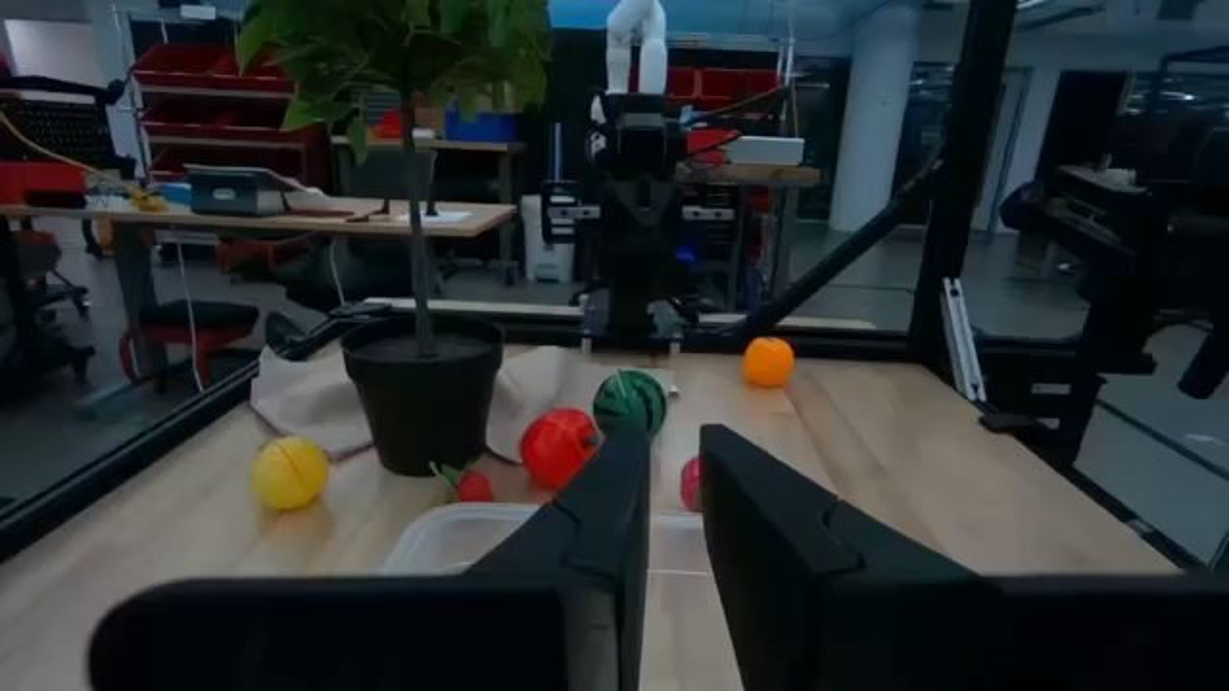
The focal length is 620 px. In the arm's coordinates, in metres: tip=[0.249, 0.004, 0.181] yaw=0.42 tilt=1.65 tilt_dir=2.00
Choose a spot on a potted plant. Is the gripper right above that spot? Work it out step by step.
Potted plant: pixel (450, 50)
Where the gripper would land: below the image
Offset right in the image: about -0.127 m
Offset up in the image: about 0.322 m
Image right, in the arm's axes = (cos(yaw), sin(yaw)) = (cos(0.42), sin(0.42)) = (0.913, 0.408)
Image up, in the arm's axes = (-sin(yaw), cos(yaw)) = (-0.408, 0.913)
Move = offset right * image right + offset up * image up = -0.127 * (0.913, 0.408) + 0.322 * (-0.408, 0.913) = (-0.247, 0.242) m
New position = tip + move = (0.249, 0.004) + (-0.247, 0.242) = (0.002, 0.246) m
Distance to move = sqrt((-0.247)^2 + 0.242^2) = 0.346 m
Lined up (within 0.02 m)? 0.346 >= 0.02, so no
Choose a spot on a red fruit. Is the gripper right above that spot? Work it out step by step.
Red fruit: pixel (475, 478)
Where the gripper would land: below the image
Offset right in the image: about -0.099 m
Offset up in the image: about 0.282 m
Image right, in the arm's axes = (cos(yaw), sin(yaw)) = (cos(0.42), sin(0.42)) = (0.913, 0.408)
Image up, in the arm's axes = (-sin(yaw), cos(yaw)) = (-0.408, 0.913)
Move = offset right * image right + offset up * image up = -0.099 * (0.913, 0.408) + 0.282 * (-0.408, 0.913) = (-0.205, 0.217) m
New position = tip + move = (0.249, 0.004) + (-0.205, 0.217) = (0.044, 0.221) m
Distance to move = sqrt((-0.205)^2 + 0.217^2) = 0.299 m
Lined up (within 0.02 m)? 0.299 >= 0.02, so no
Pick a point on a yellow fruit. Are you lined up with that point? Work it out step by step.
Yellow fruit: pixel (292, 461)
Where the gripper would land: below the image
Offset right in the image: about -0.219 m
Offset up in the image: about 0.274 m
Image right, in the arm's axes = (cos(yaw), sin(yaw)) = (cos(0.42), sin(0.42)) = (0.913, 0.408)
Image up, in the arm's axes = (-sin(yaw), cos(yaw)) = (-0.408, 0.913)
Move = offset right * image right + offset up * image up = -0.219 * (0.913, 0.408) + 0.274 * (-0.408, 0.913) = (-0.312, 0.161) m
New position = tip + move = (0.249, 0.004) + (-0.312, 0.161) = (-0.063, 0.165) m
Distance to move = sqrt((-0.312)^2 + 0.161^2) = 0.351 m
Lined up (within 0.02 m)? 0.351 >= 0.02, so no
